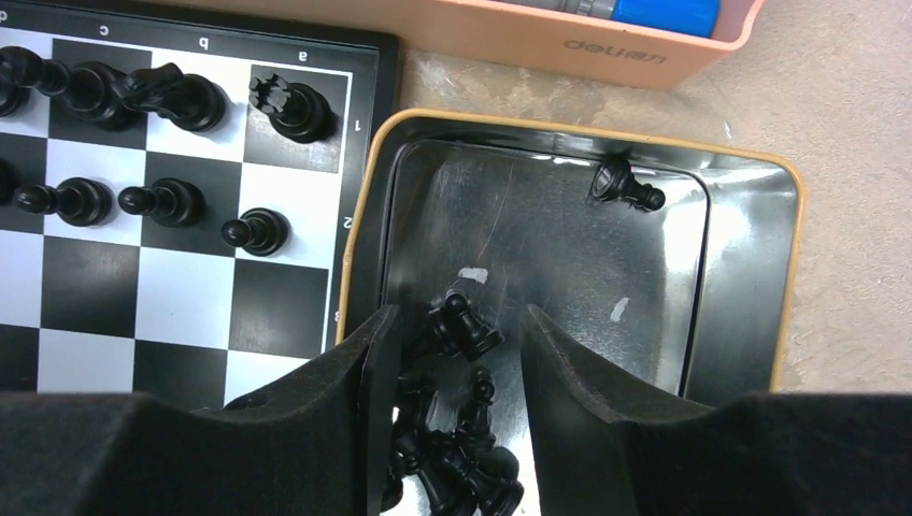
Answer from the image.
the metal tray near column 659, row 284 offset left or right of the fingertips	Right 7.3 centimeters.
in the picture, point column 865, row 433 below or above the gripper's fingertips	Below.
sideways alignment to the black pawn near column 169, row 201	Left 9.0 centimeters.
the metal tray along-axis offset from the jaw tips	1.9 centimeters.
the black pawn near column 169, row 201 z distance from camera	14.3 centimeters.
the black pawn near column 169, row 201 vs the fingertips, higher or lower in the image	Higher.
